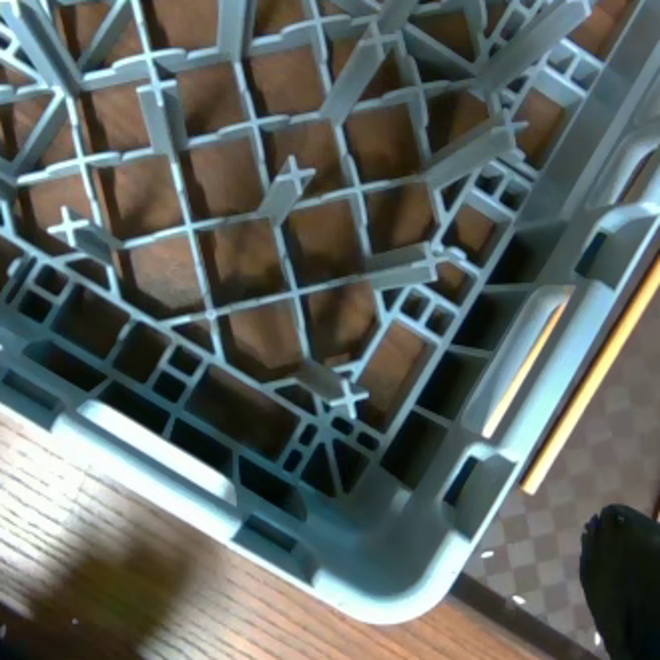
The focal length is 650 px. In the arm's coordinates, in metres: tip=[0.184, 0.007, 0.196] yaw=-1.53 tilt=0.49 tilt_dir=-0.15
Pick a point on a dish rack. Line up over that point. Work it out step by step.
Dish rack: at (159, 269)
Spot straight below the gripper: (215, 397)
Gap right in the picture ≈ -0.026 m
Gap up in the picture ≈ 0.057 m
Picture right, in the arm's axes = (cos(yaw), sin(yaw)) = (cos(-1.53), sin(-1.53)) = (0.041, -0.999)
Picture up, in the arm's axes = (-sin(yaw), cos(yaw)) = (0.999, 0.041)
Move = gap right × picture right + gap up × picture up = -0.026 × (0.041, -0.999) + 0.057 × (0.999, 0.041) = (0.056, 0.028) m
New position = tip + move = (0.184, 0.007) + (0.056, 0.028) = (0.240, 0.035) m
Length of the move = √(0.056² + 0.028²) = 0.063 m
Already lined up (within 0.02 m)? 0.063 ≥ 0.02, so no
